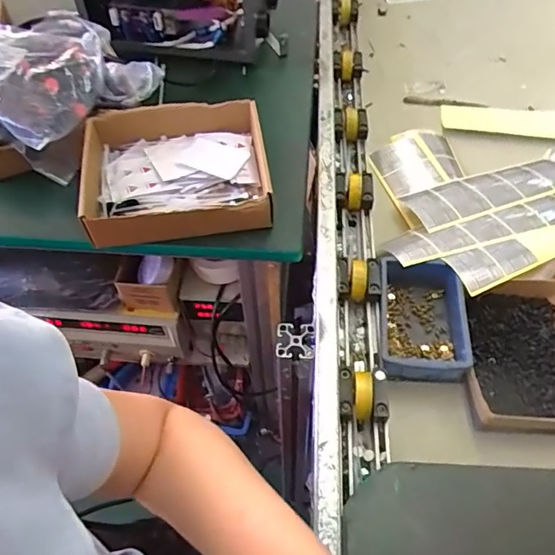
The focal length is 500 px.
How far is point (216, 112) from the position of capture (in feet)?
2.167

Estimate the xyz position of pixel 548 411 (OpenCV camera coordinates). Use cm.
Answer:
(27.9, 13.8, 51.7)

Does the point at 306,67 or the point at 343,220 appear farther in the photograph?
the point at 306,67

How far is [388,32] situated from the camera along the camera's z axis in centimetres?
101.2

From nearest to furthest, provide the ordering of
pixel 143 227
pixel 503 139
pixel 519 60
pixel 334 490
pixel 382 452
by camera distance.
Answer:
pixel 334 490, pixel 382 452, pixel 143 227, pixel 503 139, pixel 519 60

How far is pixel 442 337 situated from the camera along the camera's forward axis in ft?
1.949

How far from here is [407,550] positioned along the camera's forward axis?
0.399 metres

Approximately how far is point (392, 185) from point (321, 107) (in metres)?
0.155

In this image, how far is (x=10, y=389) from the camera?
0.233m

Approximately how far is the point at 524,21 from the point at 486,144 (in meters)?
0.424

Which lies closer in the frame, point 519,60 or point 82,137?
point 82,137

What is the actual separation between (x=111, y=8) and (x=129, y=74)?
0.162m

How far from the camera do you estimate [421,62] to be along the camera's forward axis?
973 millimetres

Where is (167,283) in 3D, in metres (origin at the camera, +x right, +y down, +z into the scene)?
(-0.169, 0.009, 0.774)

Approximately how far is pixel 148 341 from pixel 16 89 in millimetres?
426

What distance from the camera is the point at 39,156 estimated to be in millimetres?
621

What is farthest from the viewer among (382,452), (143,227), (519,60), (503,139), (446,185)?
(519,60)

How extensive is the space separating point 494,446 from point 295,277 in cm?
42.0

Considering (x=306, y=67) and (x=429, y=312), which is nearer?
(x=429, y=312)

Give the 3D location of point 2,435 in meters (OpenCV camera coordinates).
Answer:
(-0.123, 0.071, 0.226)

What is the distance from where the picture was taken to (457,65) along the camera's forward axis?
3.097ft

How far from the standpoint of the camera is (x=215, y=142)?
0.664 meters

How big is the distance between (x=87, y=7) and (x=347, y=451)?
2.410 feet
